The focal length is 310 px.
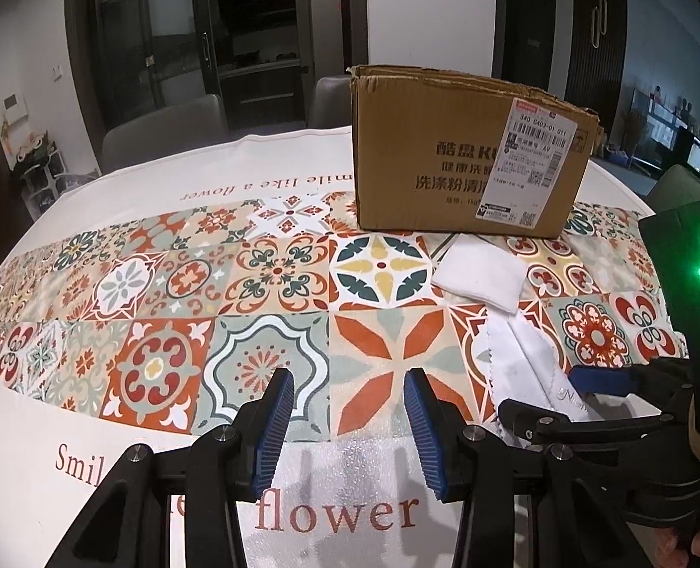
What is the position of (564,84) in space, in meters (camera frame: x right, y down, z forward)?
(1.727, -1.652, 1.614)

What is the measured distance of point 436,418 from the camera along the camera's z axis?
0.085 meters

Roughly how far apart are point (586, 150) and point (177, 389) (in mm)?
405

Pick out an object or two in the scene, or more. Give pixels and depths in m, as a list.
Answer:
- cloth [521, 353]: 0.191 m
- patterned tablecloth [278, 269]: 0.265 m
- table [104, 179]: 0.542 m

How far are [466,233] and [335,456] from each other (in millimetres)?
242

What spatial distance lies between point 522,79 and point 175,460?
3.511 m

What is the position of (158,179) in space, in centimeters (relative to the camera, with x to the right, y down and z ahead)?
(-35.4, -19.8, 46.5)

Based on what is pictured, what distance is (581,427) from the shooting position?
0.091 meters

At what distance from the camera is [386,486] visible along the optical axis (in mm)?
138

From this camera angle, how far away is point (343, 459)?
0.150 metres

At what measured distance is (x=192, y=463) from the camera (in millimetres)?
61

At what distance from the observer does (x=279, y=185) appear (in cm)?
38.5

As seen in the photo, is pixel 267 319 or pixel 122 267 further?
pixel 122 267

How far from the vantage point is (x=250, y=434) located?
77 millimetres

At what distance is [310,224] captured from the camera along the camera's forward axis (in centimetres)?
31.4

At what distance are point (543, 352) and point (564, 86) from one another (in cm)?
271.4

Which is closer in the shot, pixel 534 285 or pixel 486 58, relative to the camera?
pixel 534 285

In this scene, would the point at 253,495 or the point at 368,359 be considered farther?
the point at 368,359
